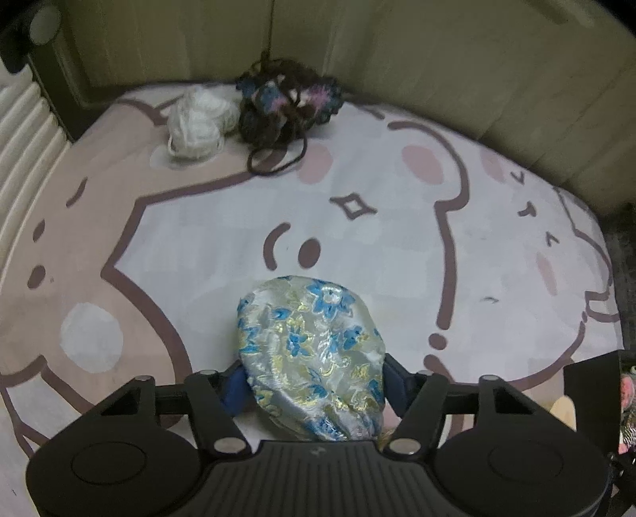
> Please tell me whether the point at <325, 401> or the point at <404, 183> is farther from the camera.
The point at <404, 183>.
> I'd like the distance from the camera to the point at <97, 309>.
6.6 inches.
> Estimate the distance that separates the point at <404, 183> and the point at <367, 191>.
1.5 inches.
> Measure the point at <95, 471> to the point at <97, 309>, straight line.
6.7 inches.
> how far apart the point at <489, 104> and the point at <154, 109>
14.0 inches.
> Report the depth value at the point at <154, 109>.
9.1 inches.
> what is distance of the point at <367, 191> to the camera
9.1 inches.
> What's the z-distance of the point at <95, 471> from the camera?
1.6 inches.
